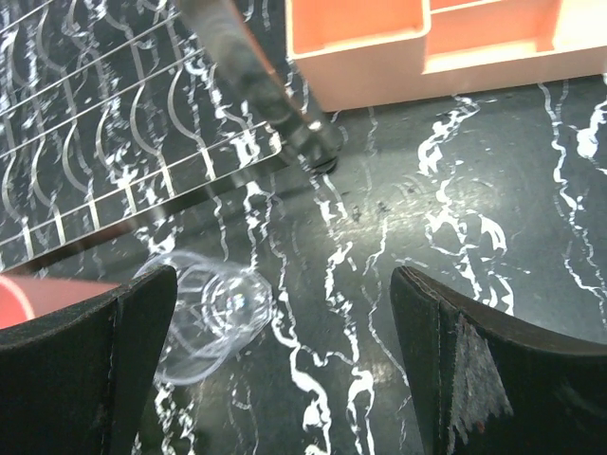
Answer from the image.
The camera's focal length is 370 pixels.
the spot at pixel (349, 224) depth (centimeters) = 30.1
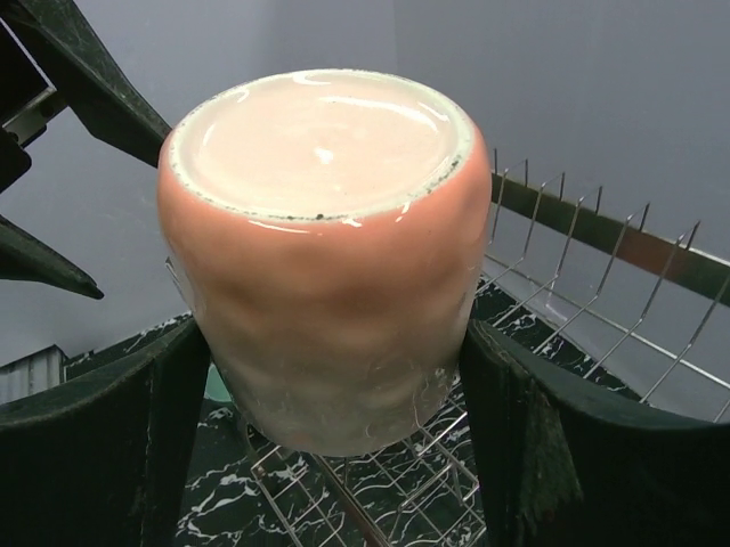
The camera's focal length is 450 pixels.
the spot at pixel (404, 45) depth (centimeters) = 78.4
